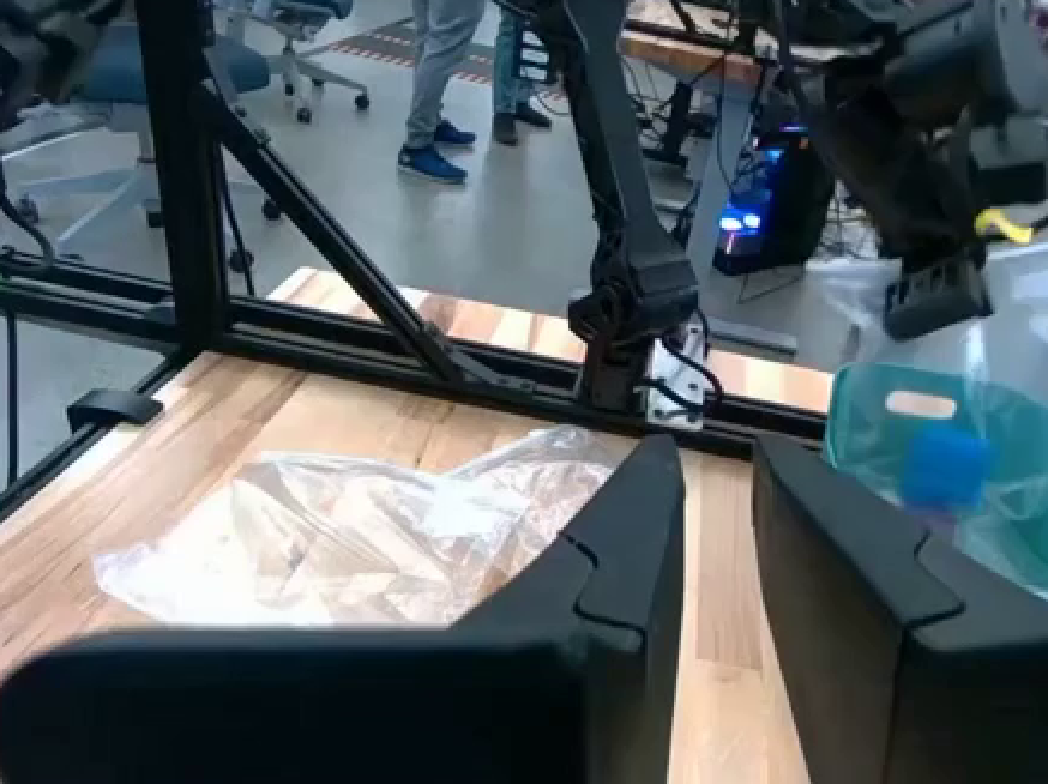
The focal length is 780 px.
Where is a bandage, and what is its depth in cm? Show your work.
Pixel: (941, 471)
Edges: (937, 513), (956, 419)
Span in pixels = sqrt((956 - 937)^2 + (513 - 419)^2) = 96 px
Real span ≈ 7.9 cm
Distance from the camera = focal length * real span / span in pixels = 780 * 7.9 / 96 = 64.2 cm
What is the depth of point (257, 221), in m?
2.483
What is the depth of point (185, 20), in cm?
54.3
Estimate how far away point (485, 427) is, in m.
0.673
